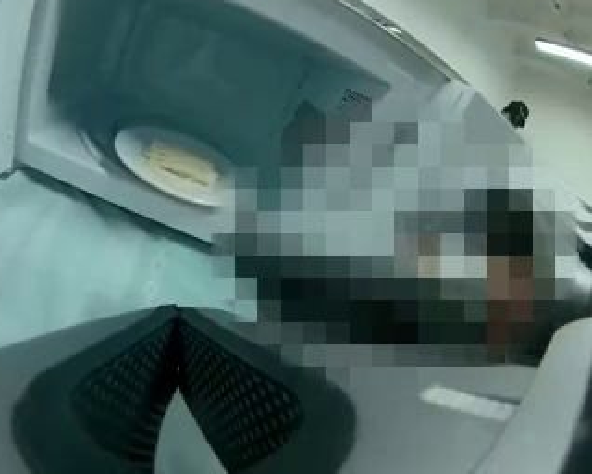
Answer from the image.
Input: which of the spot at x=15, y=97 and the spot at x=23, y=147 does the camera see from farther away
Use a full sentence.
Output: Of the spot at x=15, y=97 and the spot at x=23, y=147, the more remote from the camera is the spot at x=23, y=147.
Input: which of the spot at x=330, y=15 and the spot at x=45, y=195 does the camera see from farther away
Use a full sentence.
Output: Of the spot at x=330, y=15 and the spot at x=45, y=195, the more remote from the camera is the spot at x=45, y=195.
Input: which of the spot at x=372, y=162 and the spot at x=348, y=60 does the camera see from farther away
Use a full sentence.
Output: Of the spot at x=372, y=162 and the spot at x=348, y=60, the more remote from the camera is the spot at x=372, y=162.
